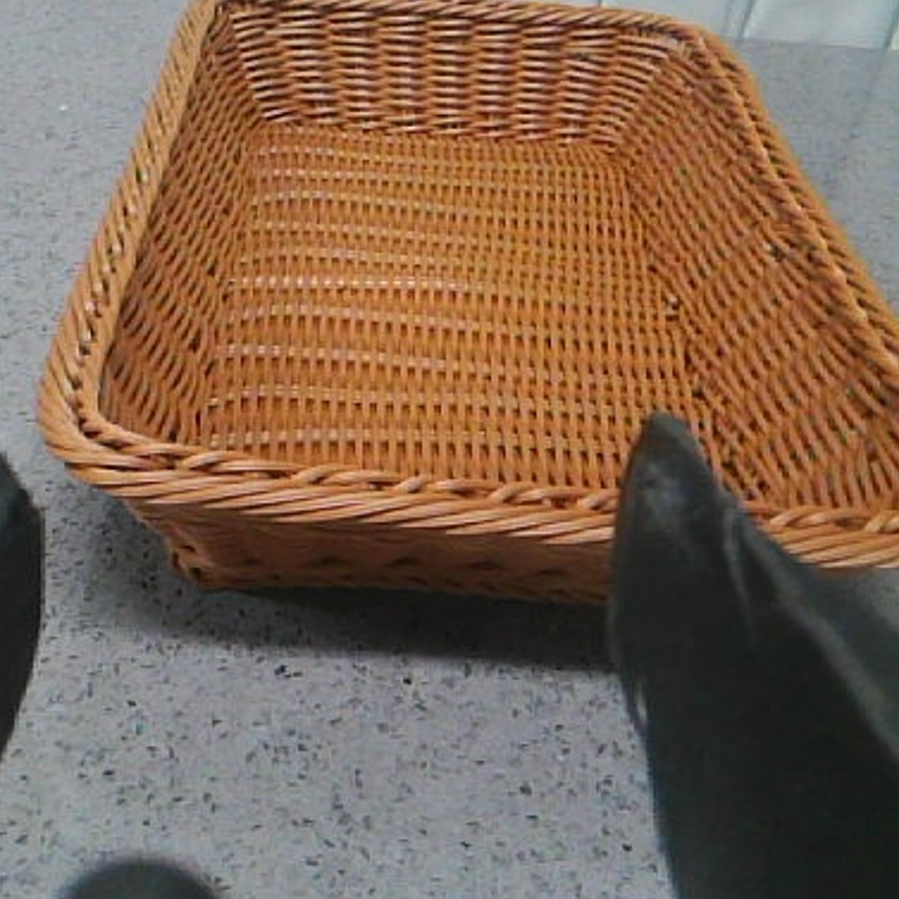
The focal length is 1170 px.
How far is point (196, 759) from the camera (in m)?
0.284
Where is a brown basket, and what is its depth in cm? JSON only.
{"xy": [492, 270], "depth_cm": 46.1}
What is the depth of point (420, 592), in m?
0.333
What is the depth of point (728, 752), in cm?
9.0
